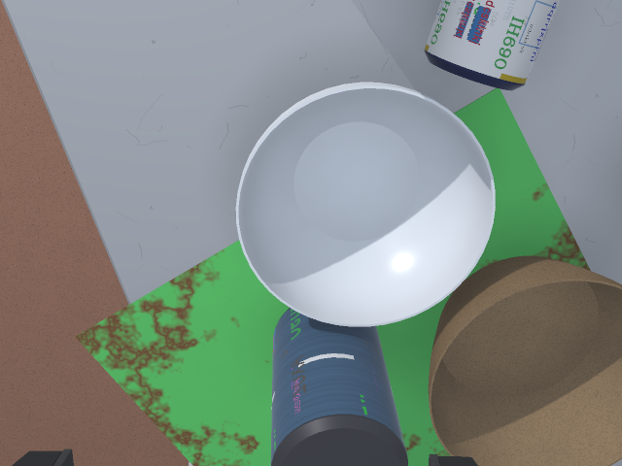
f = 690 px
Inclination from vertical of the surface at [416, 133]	53 deg
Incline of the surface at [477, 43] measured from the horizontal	23 deg
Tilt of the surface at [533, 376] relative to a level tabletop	0 deg
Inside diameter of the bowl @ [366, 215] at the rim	12.8 cm
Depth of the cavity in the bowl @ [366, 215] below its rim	4.7 cm
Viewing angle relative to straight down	24 deg
